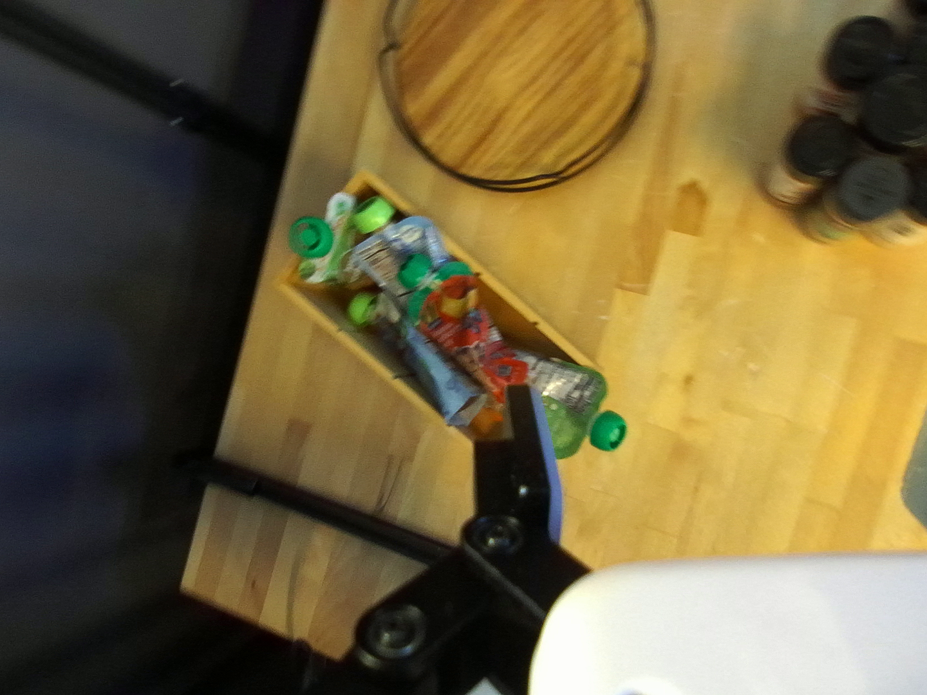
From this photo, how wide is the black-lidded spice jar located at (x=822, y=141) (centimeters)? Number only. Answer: 4.1
